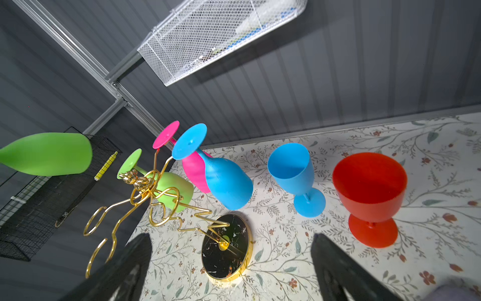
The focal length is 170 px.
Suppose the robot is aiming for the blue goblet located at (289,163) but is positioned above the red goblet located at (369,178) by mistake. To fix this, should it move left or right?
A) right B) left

B) left

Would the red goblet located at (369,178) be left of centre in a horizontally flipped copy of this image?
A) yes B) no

A) yes

